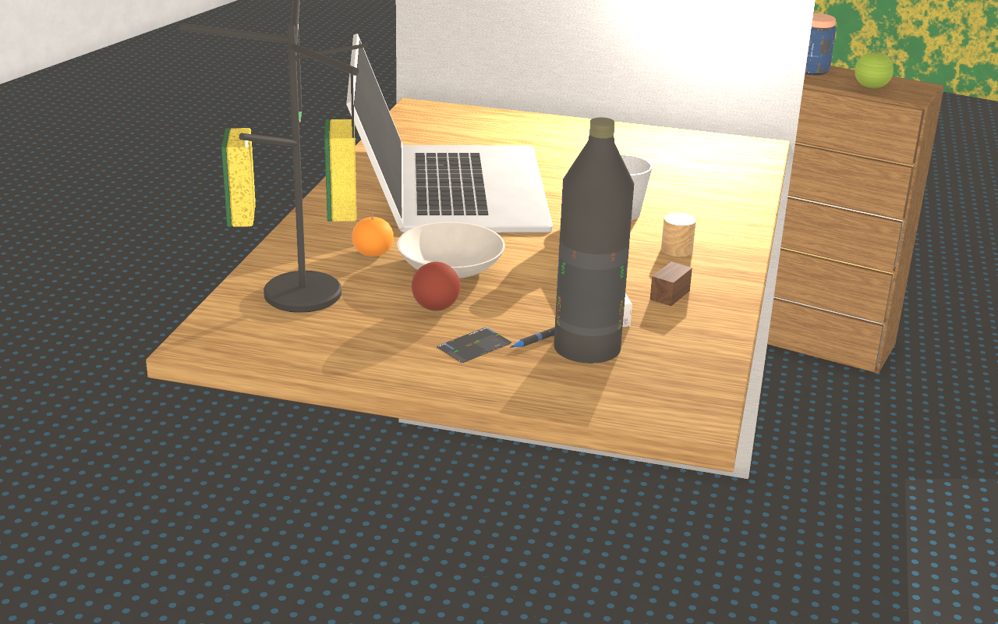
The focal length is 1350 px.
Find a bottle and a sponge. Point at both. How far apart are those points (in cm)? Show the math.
Bottle: at (593, 249), depth ≈ 165.9 cm
Sponge: at (238, 178), depth ≈ 170.1 cm
Difference in the image plane ≈ 45.4 cm
Depth difference = 170.1 - 165.9 = 4.2 cm
Distance = √(difference in the image plane² + depth difference²) = √(45.4² + 4.2²) = 45.6 cm
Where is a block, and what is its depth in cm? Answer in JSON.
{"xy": [670, 283], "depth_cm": 186.7}
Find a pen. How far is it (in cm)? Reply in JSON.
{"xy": [535, 338], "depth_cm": 177.3}
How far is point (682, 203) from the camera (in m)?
2.205
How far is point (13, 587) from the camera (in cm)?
245.3
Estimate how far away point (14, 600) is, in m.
2.421
